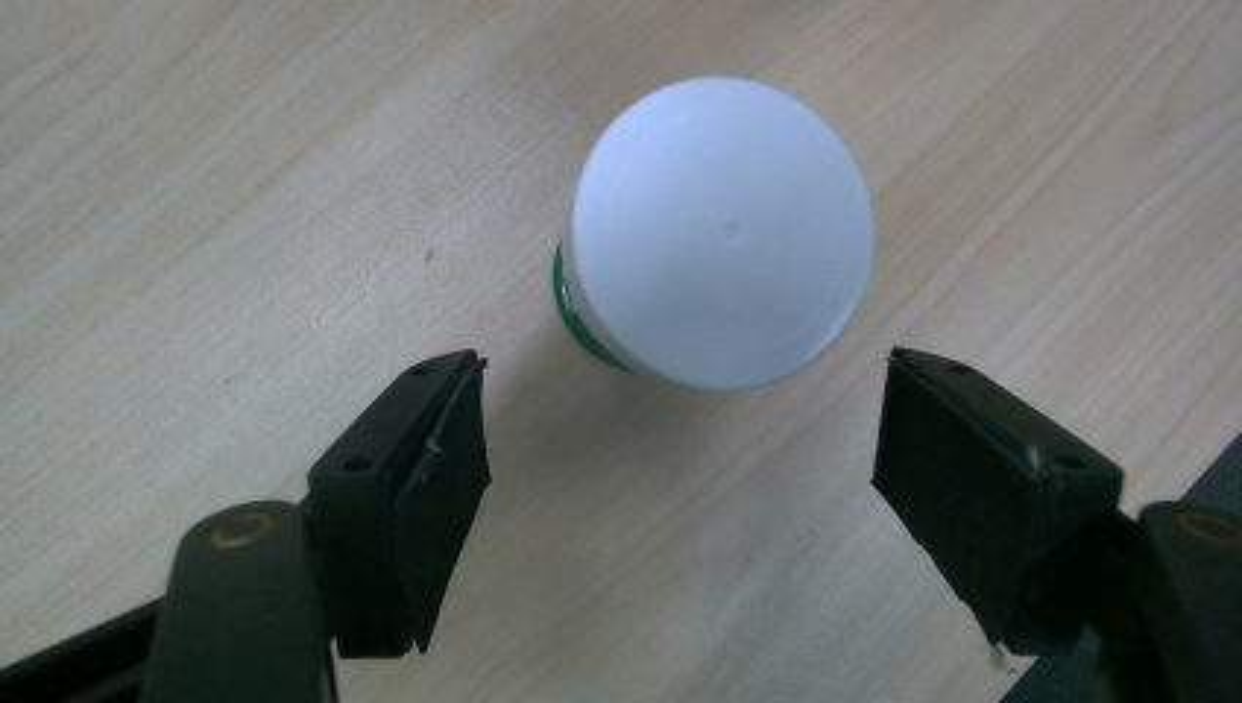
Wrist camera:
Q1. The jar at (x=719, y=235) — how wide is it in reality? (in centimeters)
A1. ~4.0 cm

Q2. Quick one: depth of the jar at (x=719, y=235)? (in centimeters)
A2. ~8.1 cm

